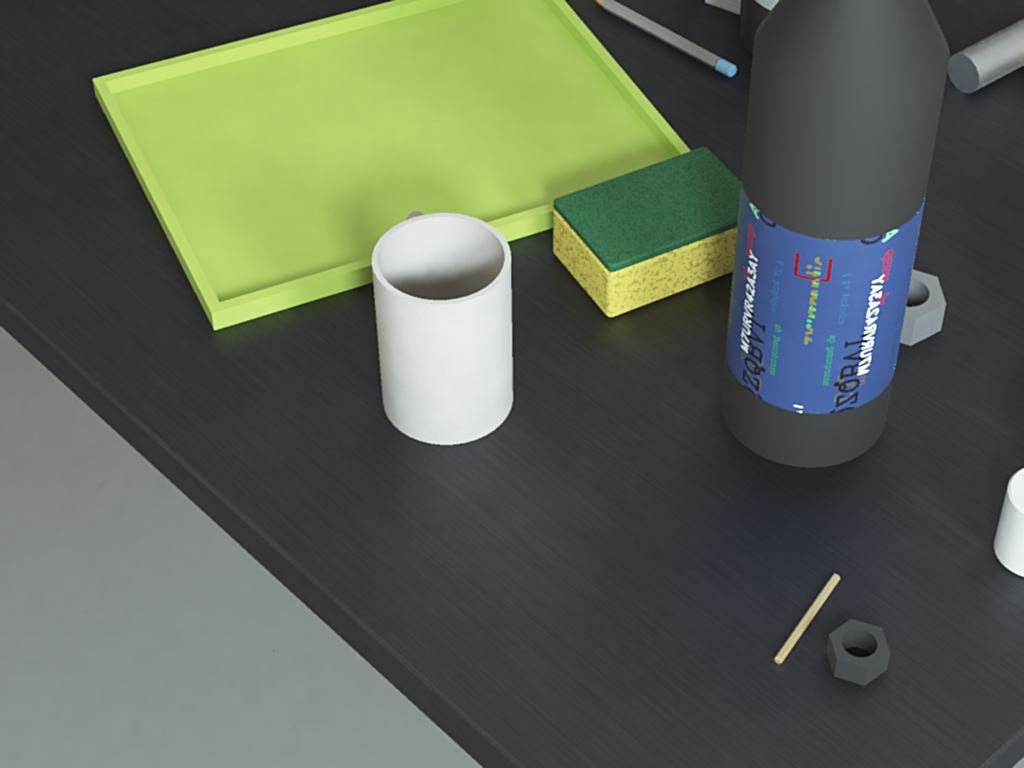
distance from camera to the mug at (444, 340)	98.9 centimetres.
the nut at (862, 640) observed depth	93.9 centimetres.
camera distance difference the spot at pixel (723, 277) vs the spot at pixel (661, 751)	23.1 centimetres.
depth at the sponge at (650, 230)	110.2 centimetres.
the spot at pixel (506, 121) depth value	123.5 centimetres.
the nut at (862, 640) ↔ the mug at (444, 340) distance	25.2 centimetres.
